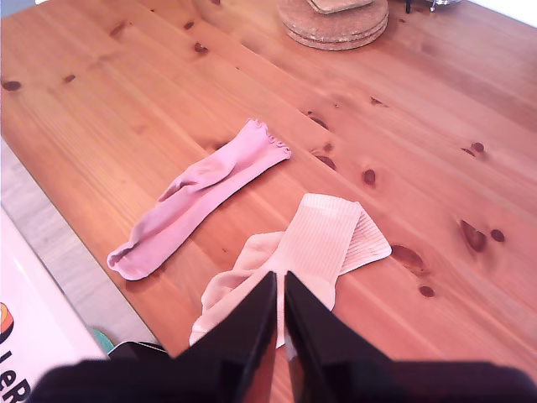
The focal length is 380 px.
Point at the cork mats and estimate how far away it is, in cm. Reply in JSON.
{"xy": [335, 24], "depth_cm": 59.4}
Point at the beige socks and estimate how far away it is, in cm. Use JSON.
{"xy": [315, 244], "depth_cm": 39.5}
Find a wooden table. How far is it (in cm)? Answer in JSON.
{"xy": [126, 93], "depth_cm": 55.9}
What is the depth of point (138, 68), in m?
0.59
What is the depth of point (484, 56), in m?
0.59
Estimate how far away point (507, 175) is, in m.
0.46
